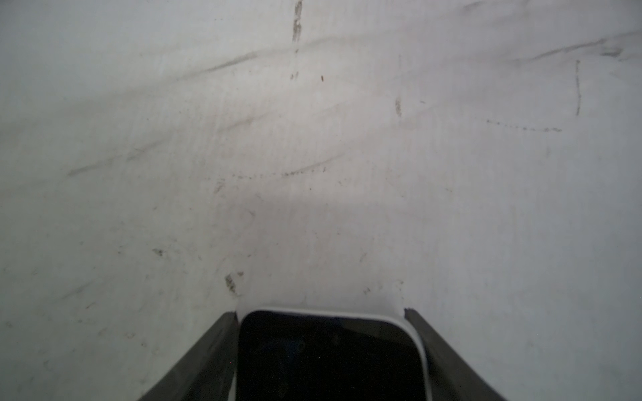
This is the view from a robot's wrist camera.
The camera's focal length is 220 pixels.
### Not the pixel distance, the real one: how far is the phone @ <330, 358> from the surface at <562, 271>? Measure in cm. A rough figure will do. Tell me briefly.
roughly 12 cm

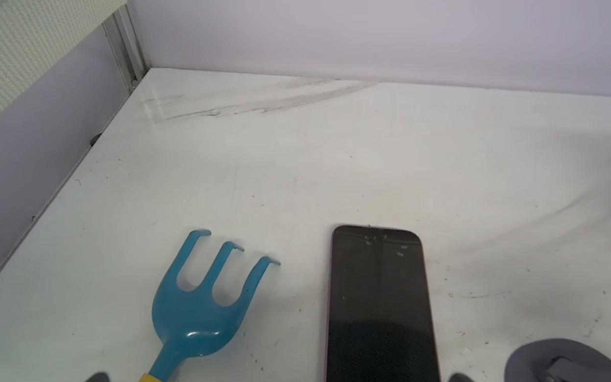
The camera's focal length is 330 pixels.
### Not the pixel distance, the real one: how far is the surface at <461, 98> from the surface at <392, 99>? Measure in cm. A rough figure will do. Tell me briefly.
roughly 8 cm

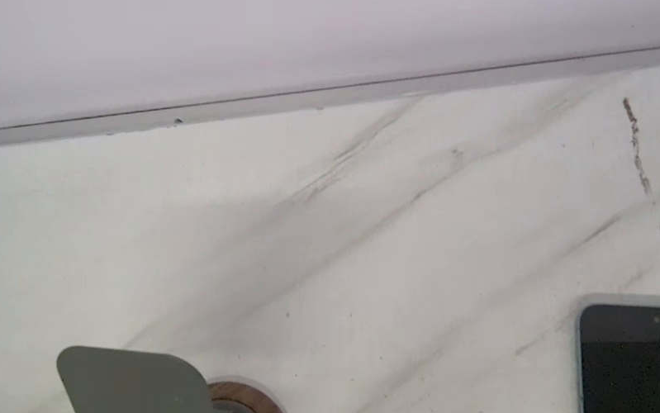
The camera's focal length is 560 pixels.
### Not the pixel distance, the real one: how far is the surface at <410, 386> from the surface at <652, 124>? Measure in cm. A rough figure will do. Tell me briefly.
roughly 23 cm

